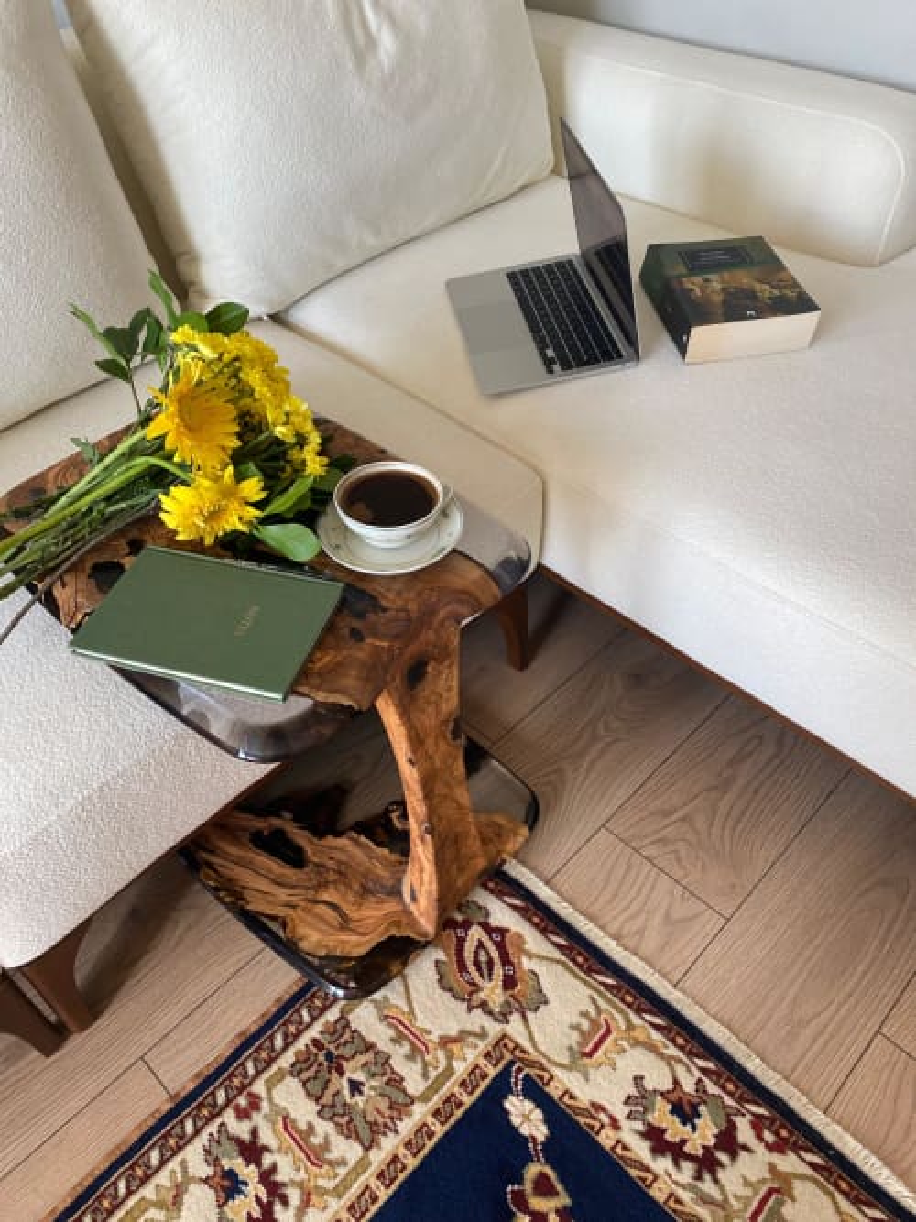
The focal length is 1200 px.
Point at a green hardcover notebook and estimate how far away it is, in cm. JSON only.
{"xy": [209, 621], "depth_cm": 91.7}
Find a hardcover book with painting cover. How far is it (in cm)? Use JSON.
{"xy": [728, 299], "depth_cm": 126.8}
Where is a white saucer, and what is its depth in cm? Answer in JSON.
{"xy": [389, 556], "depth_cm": 97.5}
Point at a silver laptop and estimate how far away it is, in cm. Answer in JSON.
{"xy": [556, 299], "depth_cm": 134.7}
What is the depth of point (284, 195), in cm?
131.6
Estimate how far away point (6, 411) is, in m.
1.197
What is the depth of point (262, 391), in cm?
92.7
